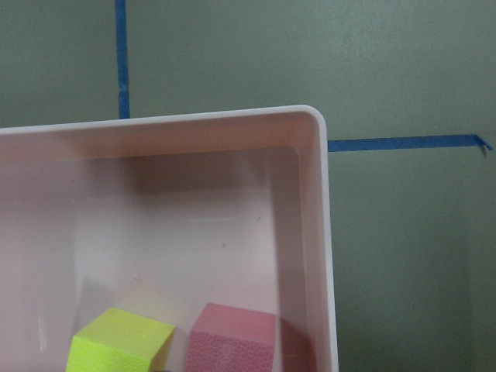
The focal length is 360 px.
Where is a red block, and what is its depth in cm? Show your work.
Pixel: (231, 339)
Edges: (190, 337), (274, 341)
Size in pixels = sqrt((274 - 190)^2 + (341 - 337)^2) = 84 px
True size: about 6.1 cm
Depth = focal length * true size / size in pixels = 360 * 6.1 / 84 = 26.1 cm
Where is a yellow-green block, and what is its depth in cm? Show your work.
Pixel: (122, 341)
Edges: (72, 339), (171, 339)
Size in pixels = 171 - 72 = 99 px
True size: about 7.8 cm
Depth = focal length * true size / size in pixels = 360 * 7.8 / 99 = 28.4 cm
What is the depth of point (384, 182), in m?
0.311
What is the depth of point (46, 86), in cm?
33.9
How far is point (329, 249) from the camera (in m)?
0.214
